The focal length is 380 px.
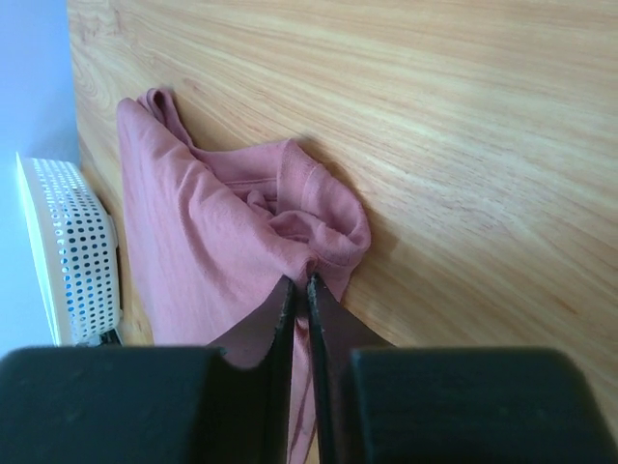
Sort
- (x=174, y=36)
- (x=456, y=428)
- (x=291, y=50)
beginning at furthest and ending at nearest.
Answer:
1. (x=174, y=36)
2. (x=291, y=50)
3. (x=456, y=428)

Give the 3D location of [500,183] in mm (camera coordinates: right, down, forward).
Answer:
(55, -13, 104)

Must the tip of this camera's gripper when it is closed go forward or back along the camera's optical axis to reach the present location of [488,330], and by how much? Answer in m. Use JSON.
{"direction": "back", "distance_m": 0.037}

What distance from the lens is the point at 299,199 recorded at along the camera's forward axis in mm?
165

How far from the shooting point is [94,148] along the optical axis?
54.8 centimetres

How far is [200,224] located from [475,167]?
0.459 feet

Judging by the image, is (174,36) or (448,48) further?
(174,36)

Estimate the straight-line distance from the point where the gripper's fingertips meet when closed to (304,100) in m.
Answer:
0.08

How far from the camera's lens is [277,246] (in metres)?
0.15

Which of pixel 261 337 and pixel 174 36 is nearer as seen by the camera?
pixel 261 337

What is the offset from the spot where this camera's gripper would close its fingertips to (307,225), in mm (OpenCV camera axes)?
(2, -22, 7)

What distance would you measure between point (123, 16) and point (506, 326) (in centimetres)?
40.8

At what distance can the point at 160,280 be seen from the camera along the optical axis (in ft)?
0.90

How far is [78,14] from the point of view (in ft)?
1.66

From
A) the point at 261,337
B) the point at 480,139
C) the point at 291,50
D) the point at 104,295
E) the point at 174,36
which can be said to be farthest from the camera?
the point at 104,295

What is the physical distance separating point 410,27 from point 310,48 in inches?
1.99

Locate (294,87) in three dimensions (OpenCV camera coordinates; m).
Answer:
(-0.005, -0.064, 0.168)

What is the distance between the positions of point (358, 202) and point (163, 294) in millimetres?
188

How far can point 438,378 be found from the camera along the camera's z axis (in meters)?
0.03

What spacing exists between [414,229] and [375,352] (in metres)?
0.10

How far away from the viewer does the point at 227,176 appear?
0.21 meters

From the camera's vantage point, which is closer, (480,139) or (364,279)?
(480,139)

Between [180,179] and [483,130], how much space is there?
0.16 metres

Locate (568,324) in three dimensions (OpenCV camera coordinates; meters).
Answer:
(0.068, 0.024, 0.095)

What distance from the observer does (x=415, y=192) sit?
0.13 m

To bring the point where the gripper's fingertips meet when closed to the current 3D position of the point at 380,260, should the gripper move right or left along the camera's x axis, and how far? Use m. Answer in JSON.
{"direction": "right", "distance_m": 0.030}

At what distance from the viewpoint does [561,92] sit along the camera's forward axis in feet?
0.29
